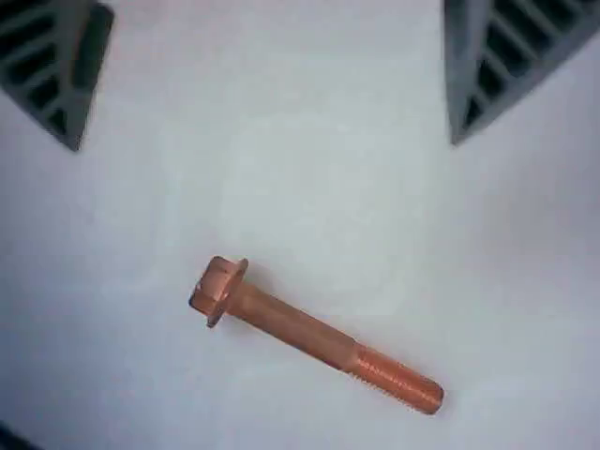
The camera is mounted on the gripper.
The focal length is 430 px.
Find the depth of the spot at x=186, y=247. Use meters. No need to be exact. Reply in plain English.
The camera is separated from the spot at x=186, y=247 by 0.25 m.
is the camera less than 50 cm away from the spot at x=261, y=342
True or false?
True.
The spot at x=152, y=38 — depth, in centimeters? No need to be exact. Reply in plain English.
The spot at x=152, y=38 has a depth from the camera of 26 cm.
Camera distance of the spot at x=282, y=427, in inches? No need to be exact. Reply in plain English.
The spot at x=282, y=427 has a depth from the camera of 9 in.
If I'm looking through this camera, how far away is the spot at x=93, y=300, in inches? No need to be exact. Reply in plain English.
In camera coordinates, the spot at x=93, y=300 has a depth of 10 in.
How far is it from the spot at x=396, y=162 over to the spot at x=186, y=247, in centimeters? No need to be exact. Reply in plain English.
The direct distance between the spot at x=396, y=162 and the spot at x=186, y=247 works out to 13 cm.
